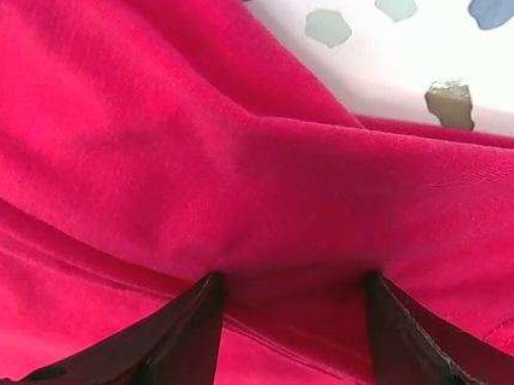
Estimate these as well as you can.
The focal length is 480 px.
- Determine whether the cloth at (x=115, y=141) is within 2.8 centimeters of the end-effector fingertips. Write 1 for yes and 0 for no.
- 0
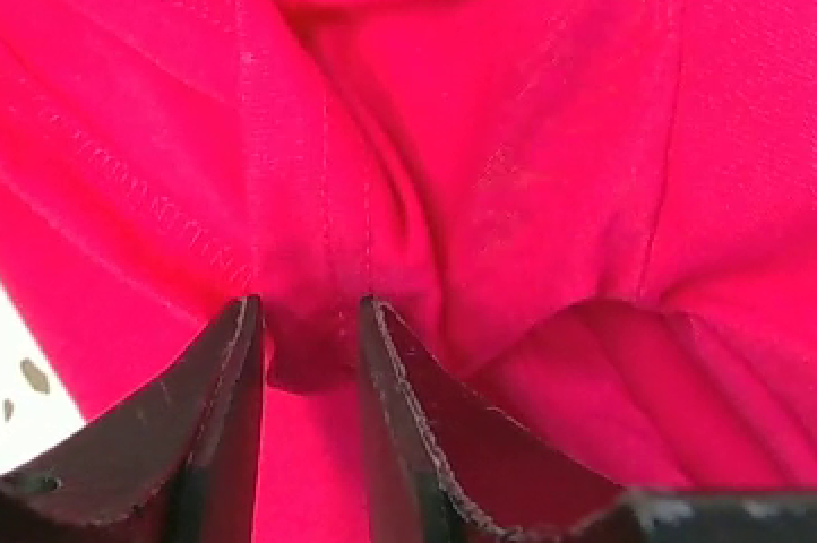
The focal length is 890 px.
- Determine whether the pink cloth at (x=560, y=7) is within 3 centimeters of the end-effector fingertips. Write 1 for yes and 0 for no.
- 0
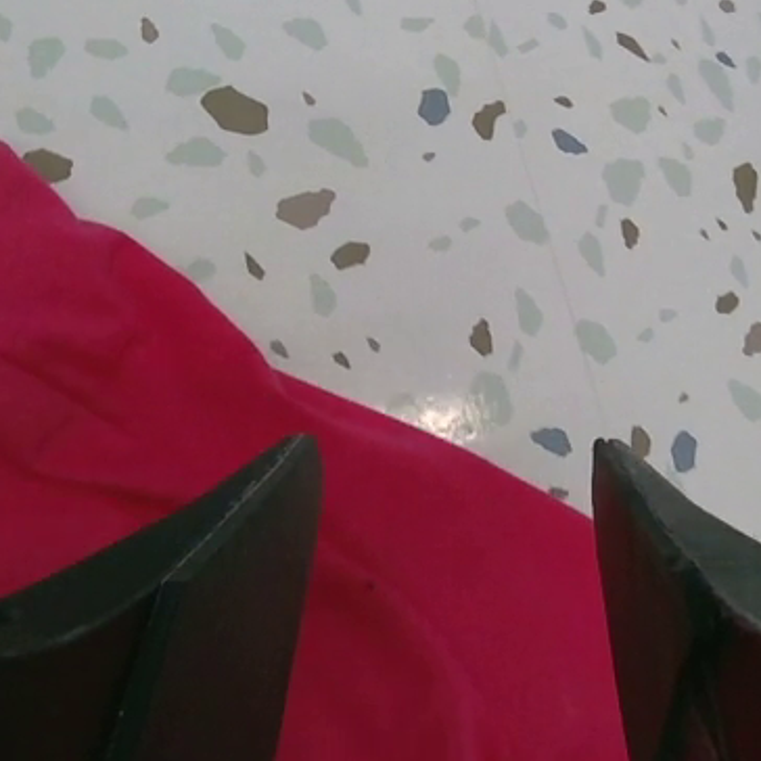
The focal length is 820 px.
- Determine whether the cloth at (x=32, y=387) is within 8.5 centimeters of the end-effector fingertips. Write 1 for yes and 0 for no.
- 0
